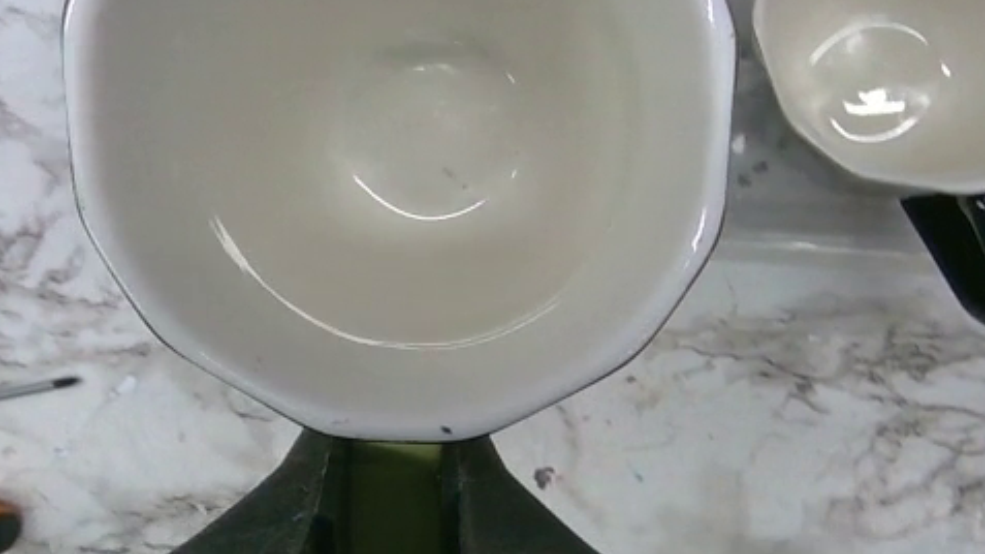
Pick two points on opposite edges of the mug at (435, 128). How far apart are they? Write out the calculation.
Physical size ~ 8.0 cm
Opposite edges: (69, 128), (727, 128)
Size in the image = 727 - 69 = 658 px
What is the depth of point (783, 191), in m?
0.29
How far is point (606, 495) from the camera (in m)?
0.32
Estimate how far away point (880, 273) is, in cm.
28.3
